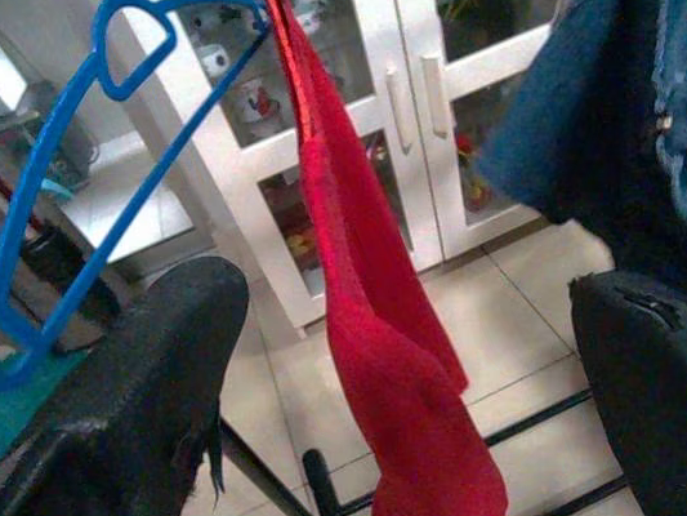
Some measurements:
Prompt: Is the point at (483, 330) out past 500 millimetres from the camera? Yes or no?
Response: Yes.

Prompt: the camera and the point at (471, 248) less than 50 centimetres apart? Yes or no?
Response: No.

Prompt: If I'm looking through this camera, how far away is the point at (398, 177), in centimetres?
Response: 94.6

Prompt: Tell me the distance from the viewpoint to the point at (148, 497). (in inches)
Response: 2.6

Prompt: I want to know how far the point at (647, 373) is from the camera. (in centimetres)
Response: 7.5

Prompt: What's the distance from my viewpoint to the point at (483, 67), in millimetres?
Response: 879

